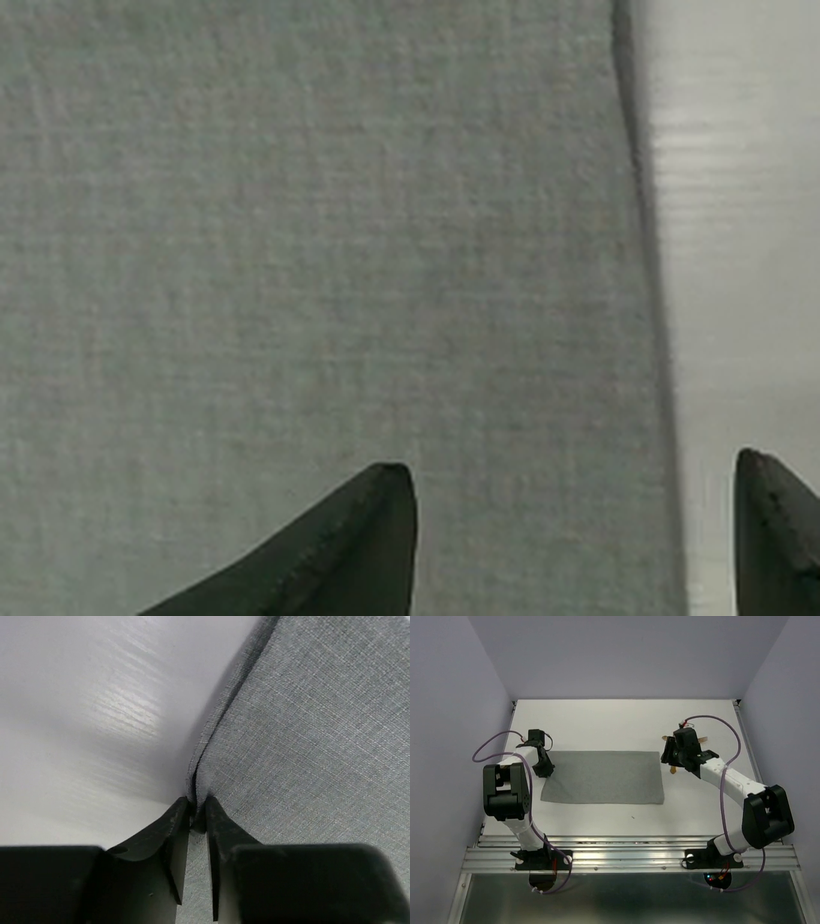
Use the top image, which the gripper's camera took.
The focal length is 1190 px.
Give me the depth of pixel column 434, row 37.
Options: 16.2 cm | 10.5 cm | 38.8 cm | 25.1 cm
25.1 cm
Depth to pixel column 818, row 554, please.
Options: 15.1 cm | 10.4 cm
10.4 cm
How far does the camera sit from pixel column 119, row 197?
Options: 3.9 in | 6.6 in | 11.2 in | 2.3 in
11.2 in
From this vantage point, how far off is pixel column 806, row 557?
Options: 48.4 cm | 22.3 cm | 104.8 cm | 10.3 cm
10.3 cm
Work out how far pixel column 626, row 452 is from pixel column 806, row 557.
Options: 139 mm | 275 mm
139 mm
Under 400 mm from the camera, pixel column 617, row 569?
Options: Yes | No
Yes
